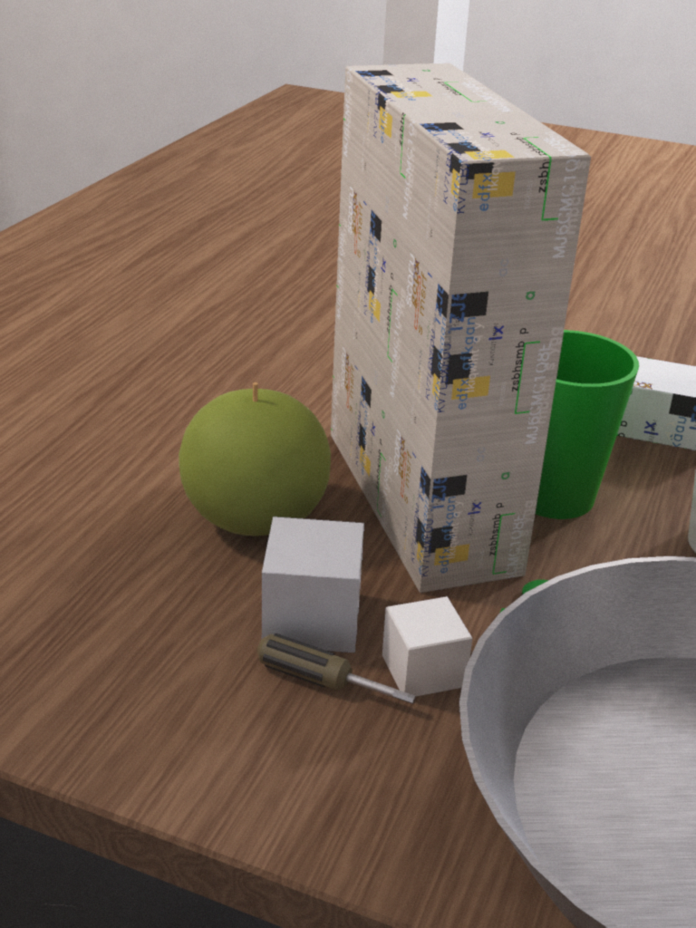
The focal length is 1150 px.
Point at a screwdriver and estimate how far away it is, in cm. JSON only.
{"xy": [316, 666], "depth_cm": 53.2}
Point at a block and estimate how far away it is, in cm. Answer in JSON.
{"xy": [426, 646], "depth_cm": 52.1}
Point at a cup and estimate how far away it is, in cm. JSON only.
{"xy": [584, 421], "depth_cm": 62.2}
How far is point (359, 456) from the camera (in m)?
0.678
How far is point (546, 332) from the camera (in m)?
0.538
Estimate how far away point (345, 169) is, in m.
0.635
